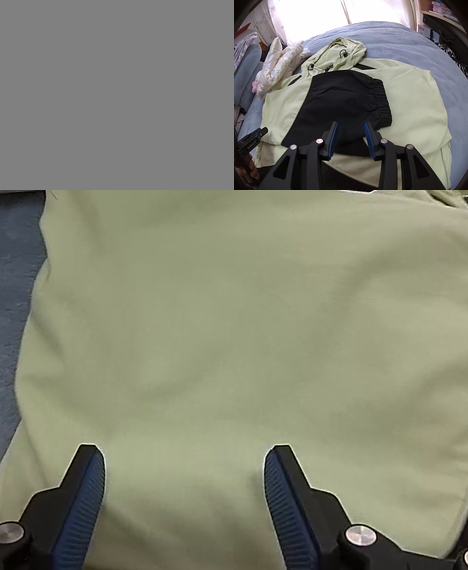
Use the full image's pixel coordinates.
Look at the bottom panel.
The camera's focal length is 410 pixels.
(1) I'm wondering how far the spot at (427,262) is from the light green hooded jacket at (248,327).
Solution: 0.11 m
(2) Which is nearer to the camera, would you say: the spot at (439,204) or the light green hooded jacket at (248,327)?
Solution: the light green hooded jacket at (248,327)
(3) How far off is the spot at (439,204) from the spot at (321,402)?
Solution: 0.18 m
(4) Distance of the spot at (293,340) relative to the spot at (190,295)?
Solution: 0.05 m
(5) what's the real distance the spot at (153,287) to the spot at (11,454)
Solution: 0.10 m
